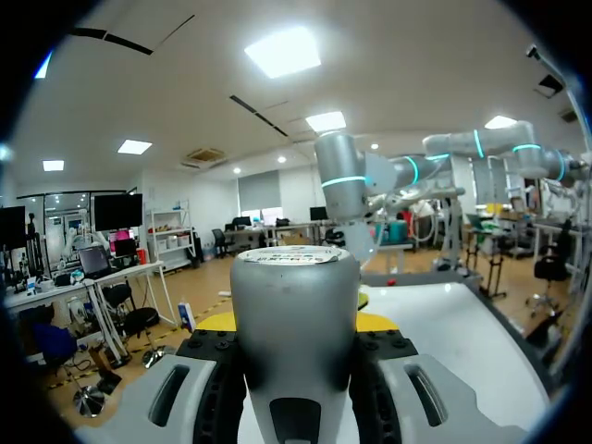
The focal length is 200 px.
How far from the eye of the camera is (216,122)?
8.371 ft

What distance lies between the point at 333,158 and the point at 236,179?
611.3cm

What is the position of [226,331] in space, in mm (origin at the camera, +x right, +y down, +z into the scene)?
(-34, 47, 76)

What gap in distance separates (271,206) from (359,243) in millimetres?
5328

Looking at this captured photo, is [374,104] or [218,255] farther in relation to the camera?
[218,255]

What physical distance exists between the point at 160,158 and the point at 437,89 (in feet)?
17.025

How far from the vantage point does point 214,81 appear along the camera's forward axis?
159.0cm

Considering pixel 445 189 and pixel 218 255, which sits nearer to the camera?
pixel 445 189

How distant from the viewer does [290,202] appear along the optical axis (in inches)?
215.50

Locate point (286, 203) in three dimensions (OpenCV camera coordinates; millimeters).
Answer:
(-413, -736, 5502)

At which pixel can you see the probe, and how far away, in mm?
[293,304], 60 mm

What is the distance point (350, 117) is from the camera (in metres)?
2.906

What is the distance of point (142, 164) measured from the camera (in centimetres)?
318.8

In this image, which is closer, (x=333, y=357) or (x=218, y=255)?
(x=333, y=357)

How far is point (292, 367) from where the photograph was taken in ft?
0.199

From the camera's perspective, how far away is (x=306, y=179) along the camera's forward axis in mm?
5305

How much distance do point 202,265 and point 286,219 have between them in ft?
8.583

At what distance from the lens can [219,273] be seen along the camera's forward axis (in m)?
3.719
